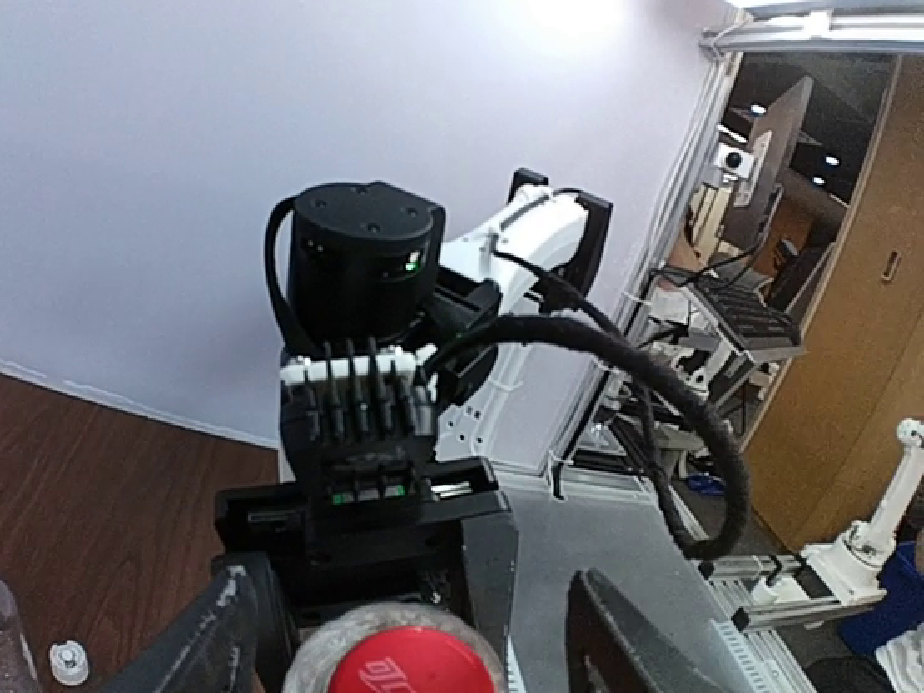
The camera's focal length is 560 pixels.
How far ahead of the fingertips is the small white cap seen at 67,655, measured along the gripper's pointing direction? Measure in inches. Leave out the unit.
5.0
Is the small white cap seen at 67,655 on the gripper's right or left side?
left
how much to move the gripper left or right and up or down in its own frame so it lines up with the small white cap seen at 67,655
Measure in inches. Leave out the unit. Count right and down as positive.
-10.9, 12.2
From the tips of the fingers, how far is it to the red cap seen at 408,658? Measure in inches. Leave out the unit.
0.5
